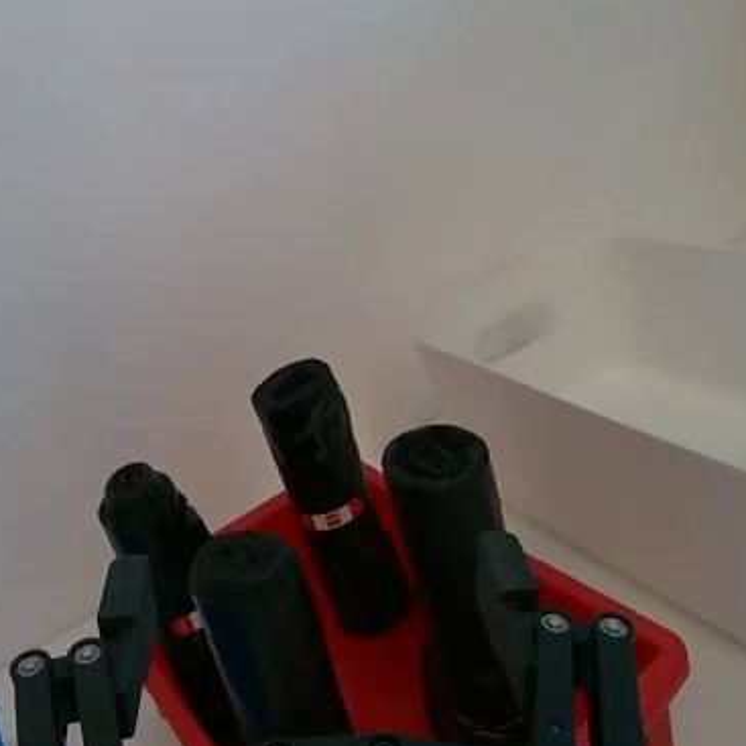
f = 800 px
Along whichever side is longest, how long is the black roll at pixel (299, 401)?
16cm
